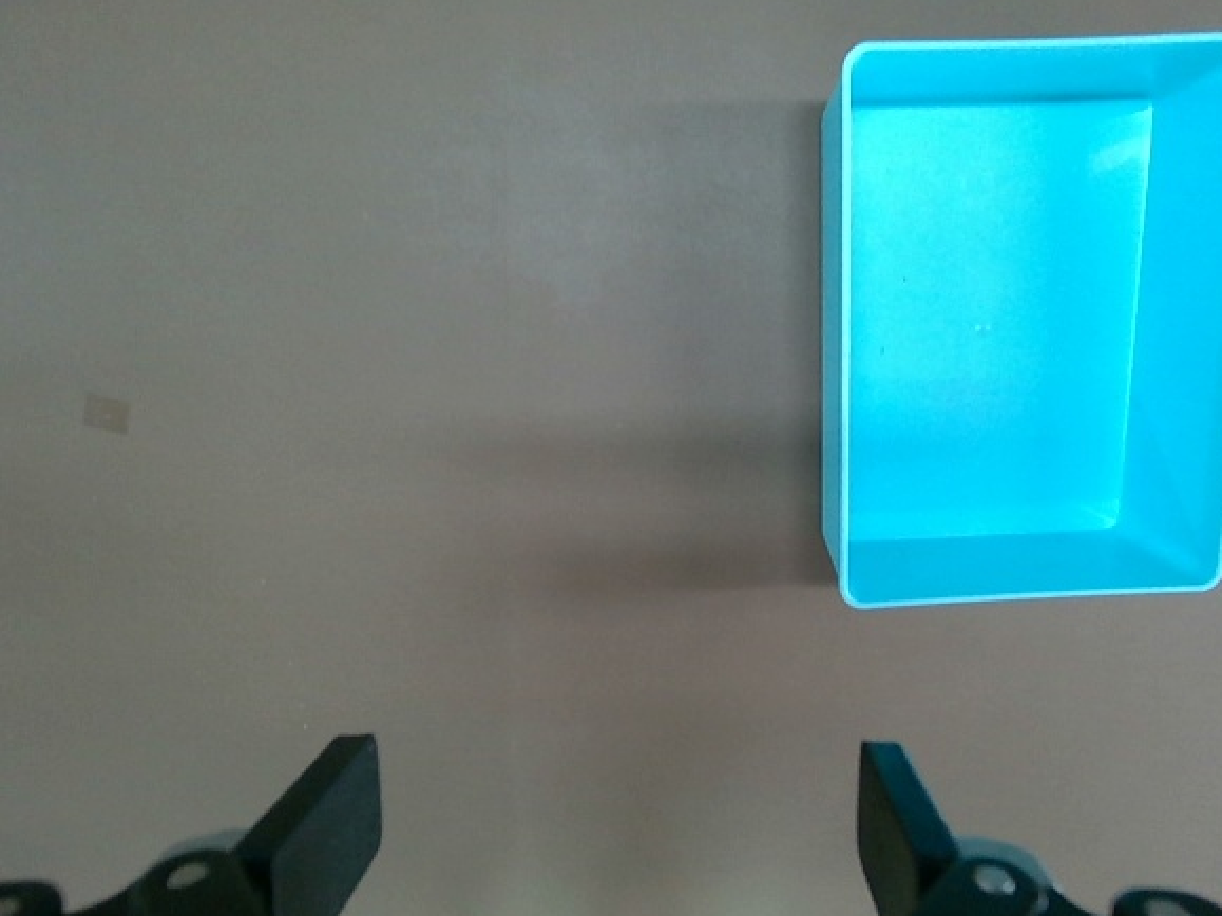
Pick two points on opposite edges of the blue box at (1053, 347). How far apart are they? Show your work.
Real span ≈ 32.2 cm
Edges: (1052, 42), (1055, 595)
Span in pixels = √((1055 - 1052)² + (595 - 42)²) = 553 px
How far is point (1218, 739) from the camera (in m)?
0.637
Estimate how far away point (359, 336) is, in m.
0.556
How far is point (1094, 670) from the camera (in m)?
0.621
